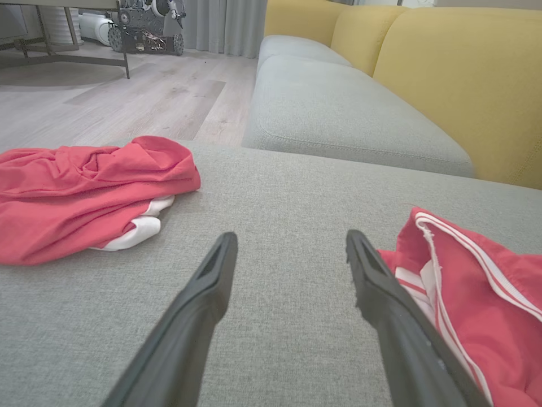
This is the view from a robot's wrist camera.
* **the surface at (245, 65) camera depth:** 119.2 inches.
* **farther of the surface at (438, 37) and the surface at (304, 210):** The surface at (438, 37).
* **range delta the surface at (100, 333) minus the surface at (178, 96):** -64.4 inches.
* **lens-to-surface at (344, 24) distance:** 84.0 inches.
